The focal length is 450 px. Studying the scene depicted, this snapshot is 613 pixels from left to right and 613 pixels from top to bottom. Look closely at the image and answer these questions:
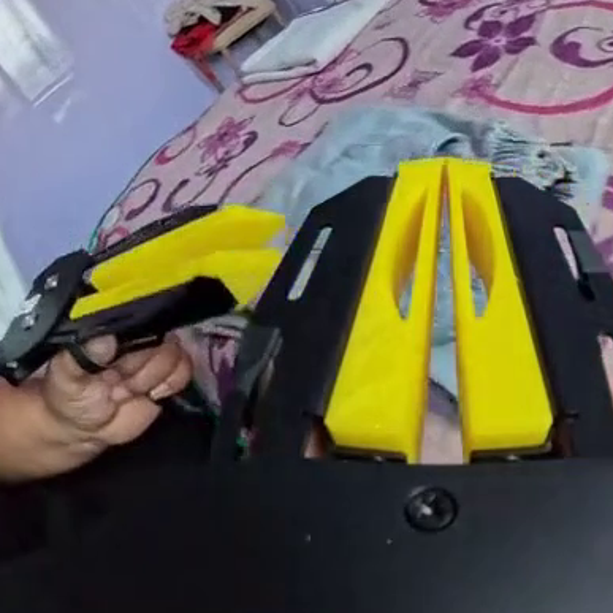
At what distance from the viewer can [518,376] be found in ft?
0.221

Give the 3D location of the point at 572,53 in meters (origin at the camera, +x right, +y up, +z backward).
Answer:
(0.305, 0.286, -0.401)

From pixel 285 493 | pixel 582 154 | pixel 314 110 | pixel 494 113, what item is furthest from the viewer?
pixel 314 110

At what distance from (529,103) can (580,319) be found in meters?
0.439

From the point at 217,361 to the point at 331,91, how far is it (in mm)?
482

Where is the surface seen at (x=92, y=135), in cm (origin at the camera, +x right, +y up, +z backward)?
(-120.4, 82.3, -225.8)

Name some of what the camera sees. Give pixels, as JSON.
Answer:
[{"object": "jeans", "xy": [390, 144]}]

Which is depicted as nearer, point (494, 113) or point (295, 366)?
point (295, 366)

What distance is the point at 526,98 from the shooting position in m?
0.411

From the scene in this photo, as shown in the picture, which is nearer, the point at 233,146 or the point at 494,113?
the point at 494,113

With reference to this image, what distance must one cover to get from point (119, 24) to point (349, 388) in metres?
2.725

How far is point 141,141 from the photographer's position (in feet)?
7.886

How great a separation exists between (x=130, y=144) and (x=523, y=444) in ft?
8.783

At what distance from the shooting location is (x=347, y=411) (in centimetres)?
7.2

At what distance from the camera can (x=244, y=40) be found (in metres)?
2.169

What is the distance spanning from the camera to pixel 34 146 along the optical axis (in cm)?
212.4

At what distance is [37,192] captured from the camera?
7.242 feet

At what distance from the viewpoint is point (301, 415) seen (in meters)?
0.072
